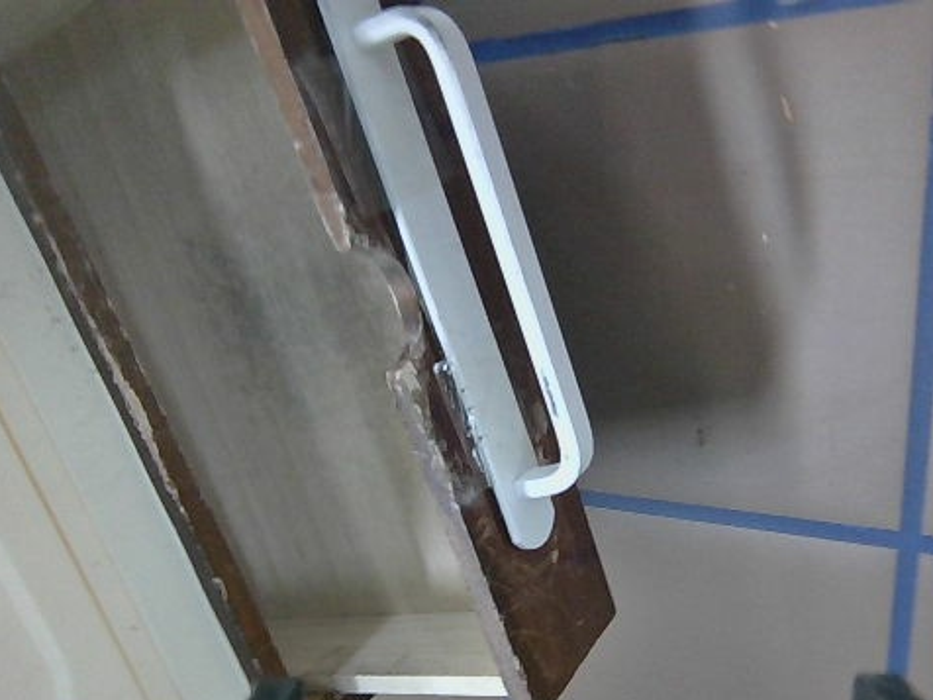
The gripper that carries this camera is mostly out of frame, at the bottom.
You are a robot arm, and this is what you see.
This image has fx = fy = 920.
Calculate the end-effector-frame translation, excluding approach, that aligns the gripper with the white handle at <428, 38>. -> Left 3.9 cm; up 13.8 cm.
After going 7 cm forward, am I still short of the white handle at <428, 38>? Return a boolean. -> True
